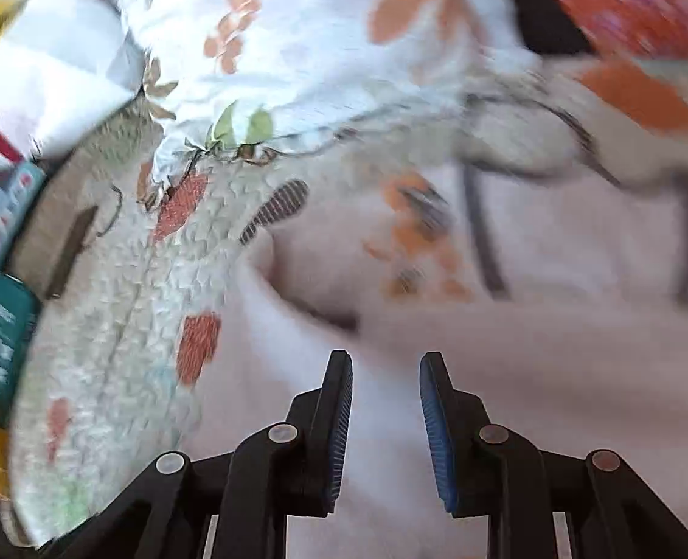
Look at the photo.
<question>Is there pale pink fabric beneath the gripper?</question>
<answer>Yes, pale pink fabric lies beneath the gripper.</answer>
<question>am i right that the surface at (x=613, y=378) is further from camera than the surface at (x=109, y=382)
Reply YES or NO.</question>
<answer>NO.</answer>
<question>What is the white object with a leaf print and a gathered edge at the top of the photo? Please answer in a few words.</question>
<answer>A pillow or cushion</answer>
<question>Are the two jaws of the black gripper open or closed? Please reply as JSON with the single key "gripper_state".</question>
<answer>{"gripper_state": "open"}</answer>
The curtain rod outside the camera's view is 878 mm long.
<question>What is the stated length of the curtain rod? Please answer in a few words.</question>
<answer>878 mm</answer>
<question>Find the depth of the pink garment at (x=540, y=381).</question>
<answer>Approx. 6.2 in.</answer>
